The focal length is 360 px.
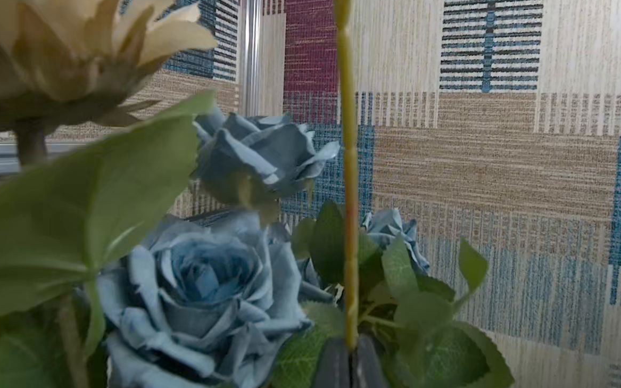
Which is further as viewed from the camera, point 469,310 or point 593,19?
point 469,310

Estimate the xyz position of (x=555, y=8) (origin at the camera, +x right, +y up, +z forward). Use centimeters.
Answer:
(39.6, 28.1, 51.4)

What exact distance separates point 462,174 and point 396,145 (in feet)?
0.437

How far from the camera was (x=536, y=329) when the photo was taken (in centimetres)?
60.5

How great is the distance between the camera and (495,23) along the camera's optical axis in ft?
1.824

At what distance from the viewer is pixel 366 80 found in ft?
2.235

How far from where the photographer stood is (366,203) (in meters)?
0.720

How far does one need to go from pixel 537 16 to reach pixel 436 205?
0.347 metres

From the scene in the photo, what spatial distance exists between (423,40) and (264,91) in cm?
36.3

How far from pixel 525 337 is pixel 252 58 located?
0.737 metres

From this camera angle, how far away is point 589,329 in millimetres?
567

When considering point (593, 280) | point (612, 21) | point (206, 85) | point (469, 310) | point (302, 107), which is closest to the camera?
point (612, 21)

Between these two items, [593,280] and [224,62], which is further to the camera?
[224,62]

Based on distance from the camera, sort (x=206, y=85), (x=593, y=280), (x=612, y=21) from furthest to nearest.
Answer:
(x=206, y=85), (x=593, y=280), (x=612, y=21)

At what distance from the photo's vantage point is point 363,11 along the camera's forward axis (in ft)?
2.170

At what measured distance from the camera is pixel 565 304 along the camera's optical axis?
1.895 ft

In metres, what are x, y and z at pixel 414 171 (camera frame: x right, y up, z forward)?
(0.197, 0.042, 0.663)

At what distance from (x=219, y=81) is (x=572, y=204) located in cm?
68.3

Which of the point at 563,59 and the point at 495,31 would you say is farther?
the point at 495,31

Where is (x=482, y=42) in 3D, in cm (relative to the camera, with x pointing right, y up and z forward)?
(29.8, 24.7, 57.1)

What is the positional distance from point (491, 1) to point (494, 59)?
94mm

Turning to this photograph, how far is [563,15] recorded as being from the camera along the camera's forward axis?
51.1cm

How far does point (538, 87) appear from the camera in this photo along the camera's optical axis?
1.783 feet
